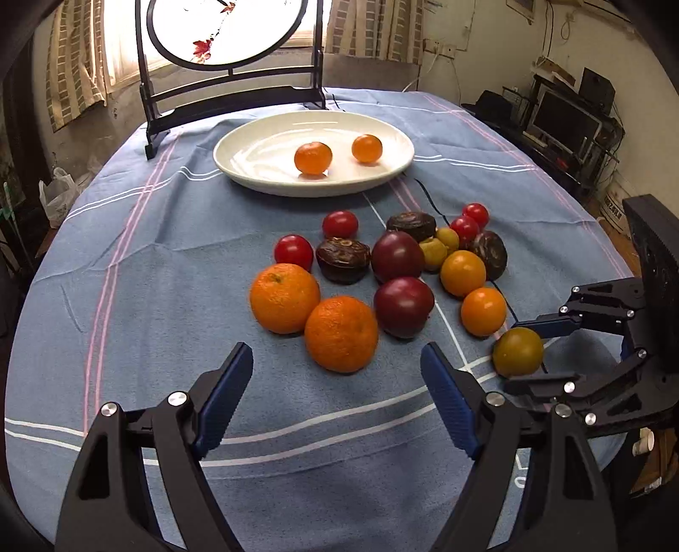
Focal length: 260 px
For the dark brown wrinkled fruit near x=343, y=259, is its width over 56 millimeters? No.
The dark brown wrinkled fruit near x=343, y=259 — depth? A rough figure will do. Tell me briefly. 182 millimeters, roughly.
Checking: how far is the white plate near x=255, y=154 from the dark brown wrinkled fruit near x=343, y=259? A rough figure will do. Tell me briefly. Around 230 millimeters, point to point.
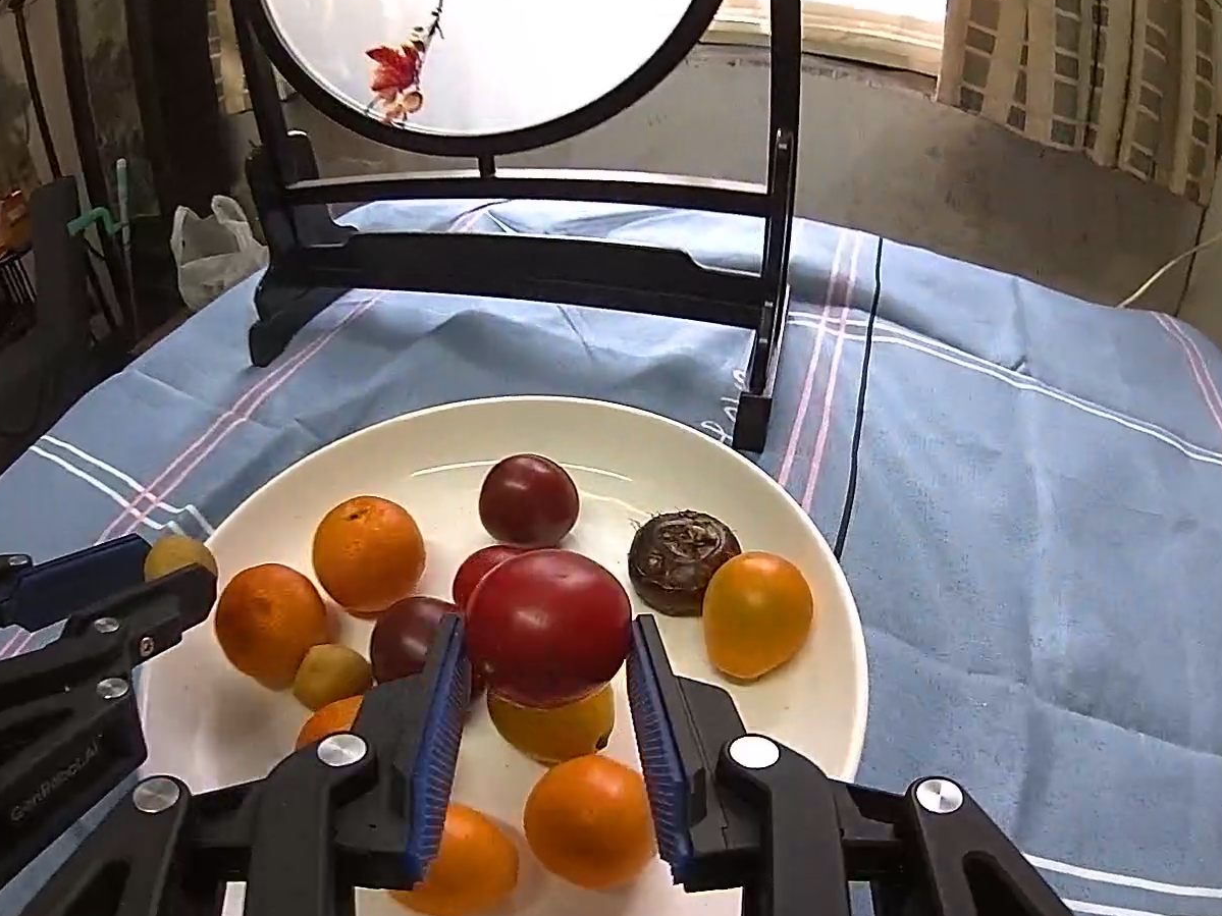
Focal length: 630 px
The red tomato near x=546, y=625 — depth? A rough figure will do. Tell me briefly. 104 millimeters, roughly.
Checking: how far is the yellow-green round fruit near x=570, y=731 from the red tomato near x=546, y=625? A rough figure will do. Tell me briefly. Around 82 millimeters, point to point.
